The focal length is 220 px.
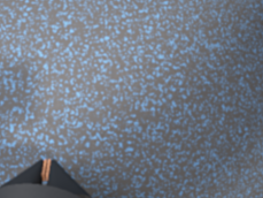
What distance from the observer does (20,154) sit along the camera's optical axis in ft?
0.488

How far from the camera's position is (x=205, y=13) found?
19.8cm

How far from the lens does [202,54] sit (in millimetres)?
194

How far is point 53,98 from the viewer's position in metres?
0.157

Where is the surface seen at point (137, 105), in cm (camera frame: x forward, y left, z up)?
(17.5, -0.5, -0.5)

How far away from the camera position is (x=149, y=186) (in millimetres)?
178

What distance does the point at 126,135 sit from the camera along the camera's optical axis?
0.173 metres

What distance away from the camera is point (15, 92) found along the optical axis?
0.488 ft

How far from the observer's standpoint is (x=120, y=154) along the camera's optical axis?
0.171 m

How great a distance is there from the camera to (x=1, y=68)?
0.146m

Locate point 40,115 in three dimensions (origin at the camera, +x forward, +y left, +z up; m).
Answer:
(0.154, 0.067, -0.013)

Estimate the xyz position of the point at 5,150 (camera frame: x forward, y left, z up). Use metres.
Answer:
(0.145, 0.094, -0.040)
